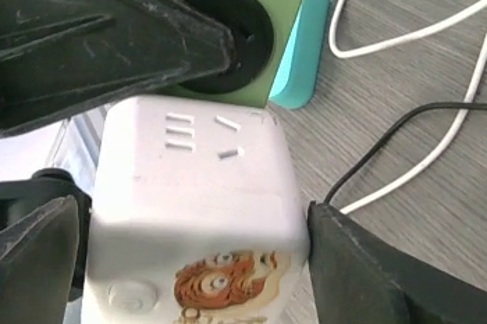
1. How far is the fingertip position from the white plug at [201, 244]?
0.6in
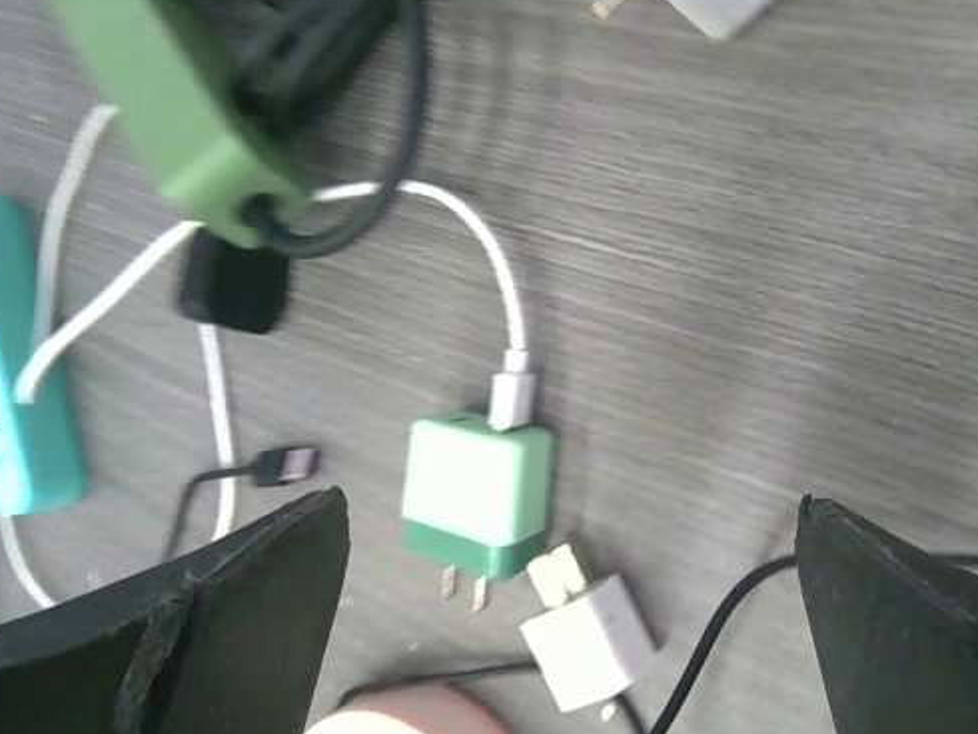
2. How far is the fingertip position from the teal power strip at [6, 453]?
12.6in
